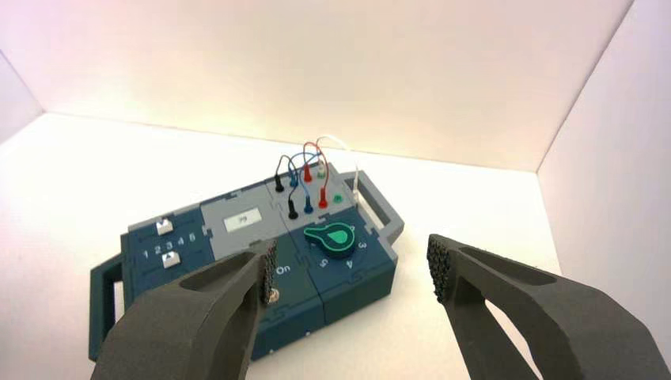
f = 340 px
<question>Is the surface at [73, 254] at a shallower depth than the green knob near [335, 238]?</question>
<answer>no</answer>
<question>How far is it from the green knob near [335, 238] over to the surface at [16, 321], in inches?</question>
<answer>That's roughly 18.2 in.</answer>
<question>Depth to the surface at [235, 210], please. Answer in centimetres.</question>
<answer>Depth: 47.9 cm.</answer>
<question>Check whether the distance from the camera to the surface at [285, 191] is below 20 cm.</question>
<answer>no</answer>
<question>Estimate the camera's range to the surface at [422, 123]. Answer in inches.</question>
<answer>Somewhere near 23.8 in.</answer>
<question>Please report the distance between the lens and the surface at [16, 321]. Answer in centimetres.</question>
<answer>Depth: 46.5 cm.</answer>
